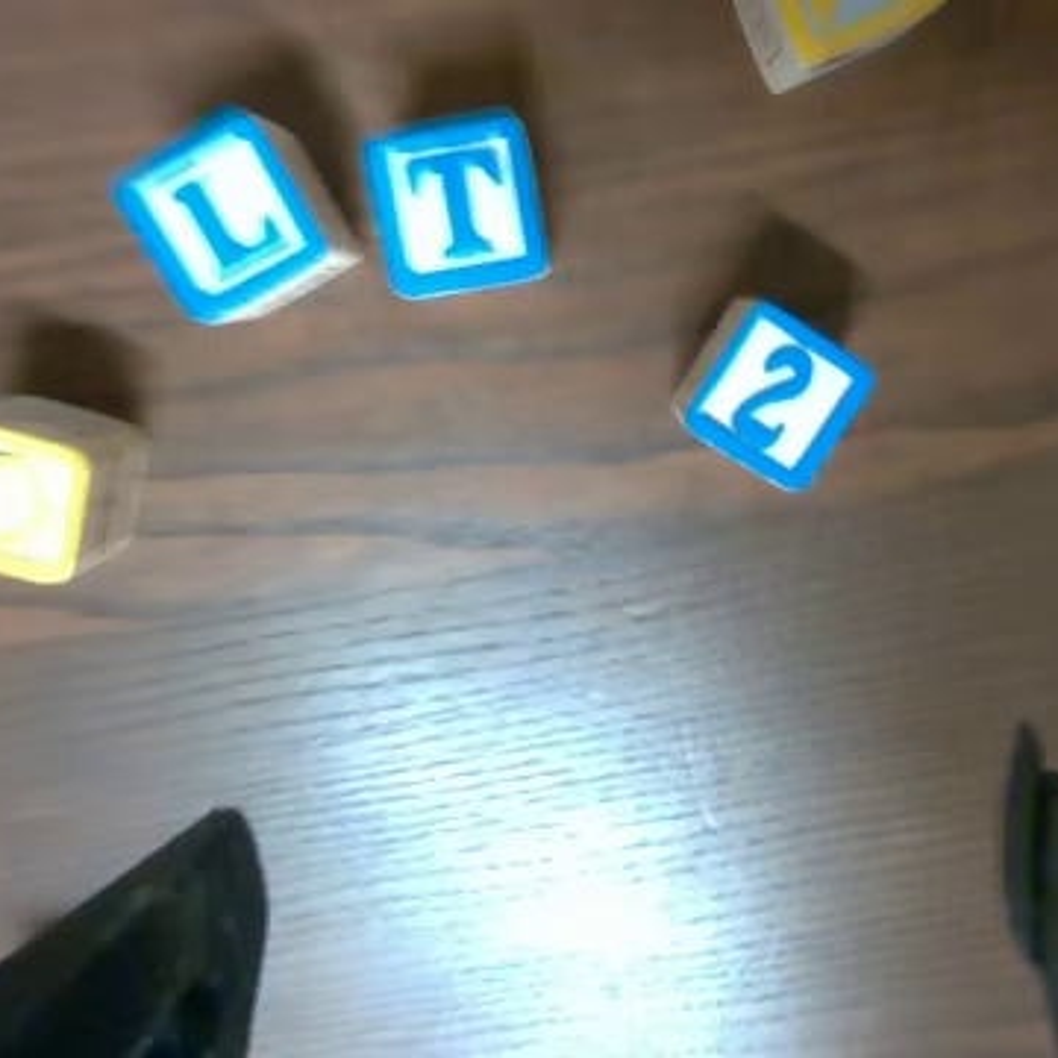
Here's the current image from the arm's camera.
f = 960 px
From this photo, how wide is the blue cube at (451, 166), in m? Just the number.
0.031
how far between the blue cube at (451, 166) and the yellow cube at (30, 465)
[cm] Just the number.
10.2
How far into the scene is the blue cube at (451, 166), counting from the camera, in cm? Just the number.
17.8
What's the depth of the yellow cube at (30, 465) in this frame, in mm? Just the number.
188
